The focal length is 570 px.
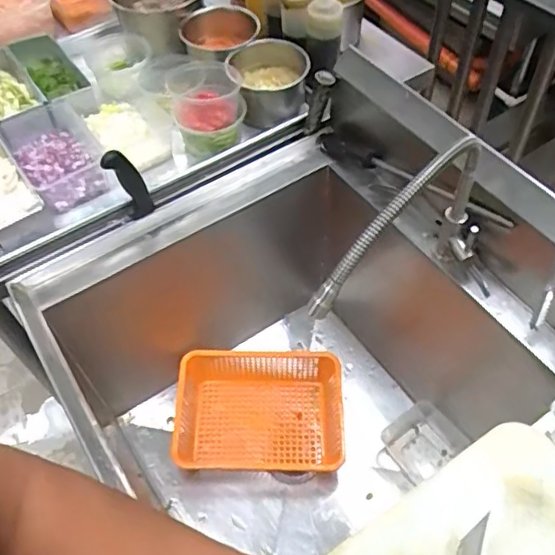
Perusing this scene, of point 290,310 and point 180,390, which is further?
point 290,310

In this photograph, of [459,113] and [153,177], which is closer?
[153,177]

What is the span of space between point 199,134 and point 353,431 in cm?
60.5

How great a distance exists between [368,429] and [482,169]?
1.851ft

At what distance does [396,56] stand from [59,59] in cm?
73.3

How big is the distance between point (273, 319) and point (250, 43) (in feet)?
1.786

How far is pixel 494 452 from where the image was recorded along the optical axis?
59.9 centimetres

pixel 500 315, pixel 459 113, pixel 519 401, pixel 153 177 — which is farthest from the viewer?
pixel 459 113

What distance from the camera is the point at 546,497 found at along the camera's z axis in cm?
58.1

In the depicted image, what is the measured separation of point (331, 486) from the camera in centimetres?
103.4

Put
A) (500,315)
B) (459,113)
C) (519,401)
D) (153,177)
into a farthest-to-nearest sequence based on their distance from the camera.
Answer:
1. (459,113)
2. (519,401)
3. (153,177)
4. (500,315)

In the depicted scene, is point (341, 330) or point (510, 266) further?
point (341, 330)

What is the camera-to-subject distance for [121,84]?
1.019 m

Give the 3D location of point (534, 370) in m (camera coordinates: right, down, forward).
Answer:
(0.464, 0.168, 1.037)

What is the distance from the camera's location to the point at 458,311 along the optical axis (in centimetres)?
113.4

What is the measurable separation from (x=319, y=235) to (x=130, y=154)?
0.384 metres

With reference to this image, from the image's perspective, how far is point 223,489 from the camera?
1036mm

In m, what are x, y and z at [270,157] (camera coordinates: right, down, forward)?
(-0.011, -0.200, 0.957)

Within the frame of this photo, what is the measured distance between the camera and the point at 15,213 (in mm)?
841

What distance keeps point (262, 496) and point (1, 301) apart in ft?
1.813

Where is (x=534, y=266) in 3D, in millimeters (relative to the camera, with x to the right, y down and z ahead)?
(341, -14, 761)

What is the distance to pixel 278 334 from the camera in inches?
48.31

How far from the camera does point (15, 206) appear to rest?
84.6 centimetres
